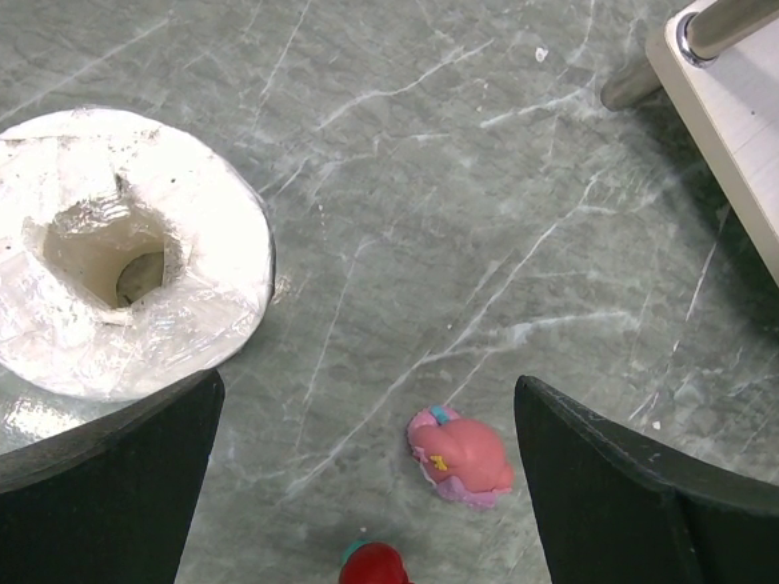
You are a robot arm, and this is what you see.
If the gripper were to line up with the silver post at (x=722, y=26), would it shift left or right?
=> right
Along the approach axis only, how far from the fingertips to the pink toy?
=> 1.2 in
How far forward is the silver post at (x=722, y=26), measured from the fingertips along where the gripper points?
=> 8.3 in
From the wrist camera, does the pink toy show up left or right of the gripper?
=> right
